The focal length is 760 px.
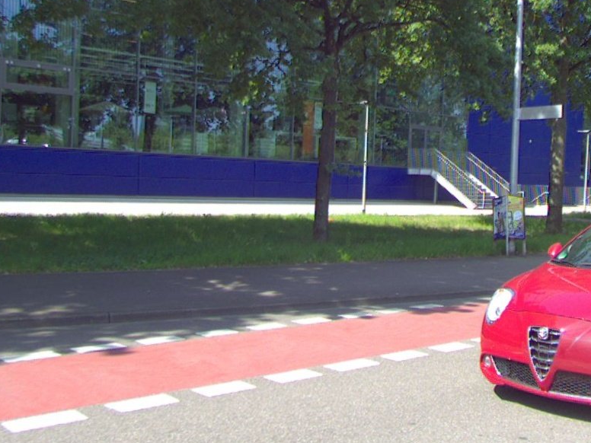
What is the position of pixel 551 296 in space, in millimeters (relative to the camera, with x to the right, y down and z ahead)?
(1876, 526, 5565)

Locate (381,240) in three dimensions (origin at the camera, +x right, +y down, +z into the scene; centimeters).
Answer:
(205, 44, 1787)

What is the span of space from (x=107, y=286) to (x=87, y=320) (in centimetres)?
179

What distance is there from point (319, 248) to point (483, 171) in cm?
3184

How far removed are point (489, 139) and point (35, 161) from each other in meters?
26.9

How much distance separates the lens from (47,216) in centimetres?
1929

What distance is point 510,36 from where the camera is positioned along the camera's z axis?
64.7 ft

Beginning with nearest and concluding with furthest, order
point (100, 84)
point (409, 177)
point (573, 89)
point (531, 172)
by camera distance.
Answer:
point (573, 89) → point (409, 177) → point (100, 84) → point (531, 172)

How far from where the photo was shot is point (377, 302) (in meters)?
10.8

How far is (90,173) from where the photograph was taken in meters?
28.8

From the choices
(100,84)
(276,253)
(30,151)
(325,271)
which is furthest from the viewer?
(100,84)

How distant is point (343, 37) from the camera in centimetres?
1790

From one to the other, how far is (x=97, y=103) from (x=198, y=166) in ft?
40.4

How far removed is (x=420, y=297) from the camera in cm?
1115

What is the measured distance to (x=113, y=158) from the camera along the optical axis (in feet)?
96.3

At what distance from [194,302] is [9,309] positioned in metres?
2.19

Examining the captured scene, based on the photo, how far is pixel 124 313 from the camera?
9030 mm

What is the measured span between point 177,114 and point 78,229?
27.9 meters

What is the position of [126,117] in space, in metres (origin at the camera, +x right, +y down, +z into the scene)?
(-9.61, -5.67, 42.76)

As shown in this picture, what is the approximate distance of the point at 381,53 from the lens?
2221 cm

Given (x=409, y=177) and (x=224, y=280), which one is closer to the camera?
(x=224, y=280)

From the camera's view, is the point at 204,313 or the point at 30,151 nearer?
the point at 204,313
